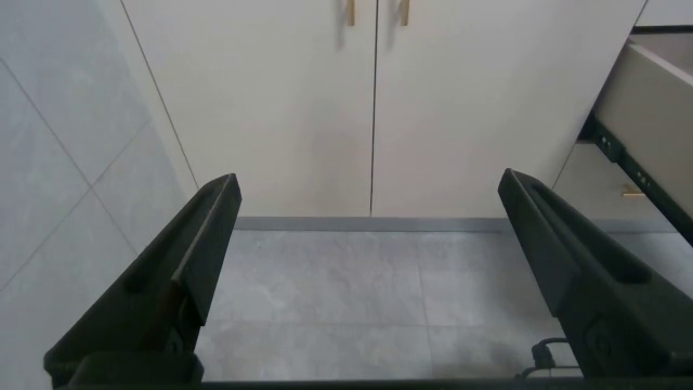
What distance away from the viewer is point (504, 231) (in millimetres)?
979

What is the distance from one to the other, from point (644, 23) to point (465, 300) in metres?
0.617

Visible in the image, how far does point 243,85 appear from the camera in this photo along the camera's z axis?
0.637 m

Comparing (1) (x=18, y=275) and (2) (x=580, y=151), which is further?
(2) (x=580, y=151)

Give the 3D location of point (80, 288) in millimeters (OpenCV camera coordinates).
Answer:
(-389, 134, 514)

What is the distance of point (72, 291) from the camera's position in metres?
0.496

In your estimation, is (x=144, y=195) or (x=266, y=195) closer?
(x=144, y=195)

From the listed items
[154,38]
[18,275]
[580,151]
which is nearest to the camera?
[18,275]

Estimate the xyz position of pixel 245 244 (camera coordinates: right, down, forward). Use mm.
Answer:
(-278, 129, 986)

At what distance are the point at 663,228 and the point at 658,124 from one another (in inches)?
24.70

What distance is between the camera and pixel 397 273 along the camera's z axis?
0.896 meters

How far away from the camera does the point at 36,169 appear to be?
440 millimetres

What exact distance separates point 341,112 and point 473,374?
1.929ft

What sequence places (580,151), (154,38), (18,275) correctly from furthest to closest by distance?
(580,151) → (154,38) → (18,275)

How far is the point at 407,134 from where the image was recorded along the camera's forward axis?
2.315 feet

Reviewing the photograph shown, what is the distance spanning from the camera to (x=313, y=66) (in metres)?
0.609

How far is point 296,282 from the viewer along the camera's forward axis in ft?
2.918

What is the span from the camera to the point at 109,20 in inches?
22.10

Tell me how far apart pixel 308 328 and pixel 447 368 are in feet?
1.014

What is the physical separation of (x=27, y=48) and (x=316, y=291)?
0.680 m

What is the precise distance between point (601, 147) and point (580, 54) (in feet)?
0.578

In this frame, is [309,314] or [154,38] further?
[309,314]

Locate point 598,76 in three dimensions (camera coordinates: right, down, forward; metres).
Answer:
(0.440, -0.211, 0.605)
